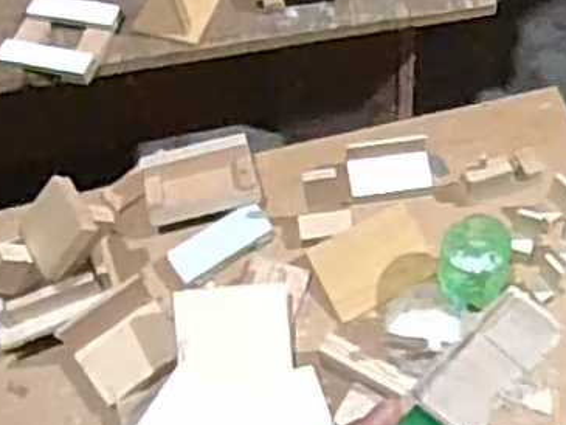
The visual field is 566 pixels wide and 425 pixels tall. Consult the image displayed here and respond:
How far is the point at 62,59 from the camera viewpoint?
2.843 ft

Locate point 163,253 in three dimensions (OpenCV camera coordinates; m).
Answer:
(-0.103, 0.035, 0.796)

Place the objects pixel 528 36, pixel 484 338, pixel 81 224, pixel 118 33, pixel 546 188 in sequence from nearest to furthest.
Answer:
1. pixel 484 338
2. pixel 81 224
3. pixel 546 188
4. pixel 118 33
5. pixel 528 36

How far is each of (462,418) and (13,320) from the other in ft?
1.541

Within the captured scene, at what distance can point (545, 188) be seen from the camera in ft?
2.492

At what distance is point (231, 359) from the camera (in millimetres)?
707

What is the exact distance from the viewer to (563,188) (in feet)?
2.447

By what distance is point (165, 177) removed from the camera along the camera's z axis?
80.2 centimetres

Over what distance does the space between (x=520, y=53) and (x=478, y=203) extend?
3.859 feet

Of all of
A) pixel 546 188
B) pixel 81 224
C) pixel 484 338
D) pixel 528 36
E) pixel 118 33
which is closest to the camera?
pixel 484 338

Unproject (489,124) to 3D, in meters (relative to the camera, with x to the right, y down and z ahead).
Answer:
(0.197, -0.084, 0.831)

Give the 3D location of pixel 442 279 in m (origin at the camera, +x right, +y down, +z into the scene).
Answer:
(0.129, 0.055, 0.714)

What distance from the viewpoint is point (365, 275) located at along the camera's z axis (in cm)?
75.3

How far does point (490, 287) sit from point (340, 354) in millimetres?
129

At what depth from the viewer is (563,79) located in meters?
1.799

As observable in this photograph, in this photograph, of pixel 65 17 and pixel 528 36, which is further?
pixel 528 36

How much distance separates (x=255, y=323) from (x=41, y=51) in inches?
13.87

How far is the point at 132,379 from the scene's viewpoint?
719 mm

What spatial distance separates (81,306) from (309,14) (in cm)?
37.3

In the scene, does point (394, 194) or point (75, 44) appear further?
point (75, 44)

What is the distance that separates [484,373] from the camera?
1.091 feet

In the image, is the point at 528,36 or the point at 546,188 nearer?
the point at 546,188

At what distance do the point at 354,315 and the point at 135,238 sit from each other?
0.213 meters
